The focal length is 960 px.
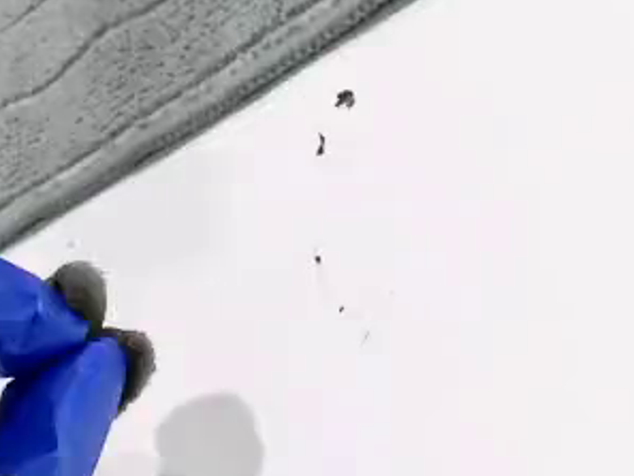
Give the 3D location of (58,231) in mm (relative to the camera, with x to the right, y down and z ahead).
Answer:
(-53, -1, 195)

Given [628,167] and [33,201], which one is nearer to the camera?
[628,167]

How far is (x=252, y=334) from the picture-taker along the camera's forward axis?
0.518 feet

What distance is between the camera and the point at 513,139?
0.466 ft

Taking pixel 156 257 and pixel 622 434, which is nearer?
pixel 622 434

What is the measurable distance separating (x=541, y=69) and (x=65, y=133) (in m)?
0.104

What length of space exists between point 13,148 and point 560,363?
5.28 inches

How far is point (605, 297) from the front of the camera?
0.420ft

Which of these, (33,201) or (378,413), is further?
(33,201)

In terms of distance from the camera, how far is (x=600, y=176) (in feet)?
0.437

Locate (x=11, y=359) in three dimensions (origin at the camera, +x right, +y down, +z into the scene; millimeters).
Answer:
(-36, 15, 111)

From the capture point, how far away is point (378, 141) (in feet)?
0.509

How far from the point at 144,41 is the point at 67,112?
24 millimetres

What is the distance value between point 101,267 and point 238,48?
49 mm

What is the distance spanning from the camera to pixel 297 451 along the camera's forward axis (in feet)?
0.482

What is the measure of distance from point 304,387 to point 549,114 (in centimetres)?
5.4

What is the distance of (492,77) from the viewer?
147 mm

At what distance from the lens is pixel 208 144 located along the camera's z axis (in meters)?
0.178

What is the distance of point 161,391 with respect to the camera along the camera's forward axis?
0.544 ft

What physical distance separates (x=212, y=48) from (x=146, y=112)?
0.019 m

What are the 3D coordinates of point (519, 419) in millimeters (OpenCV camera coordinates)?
(26, 24, 130)
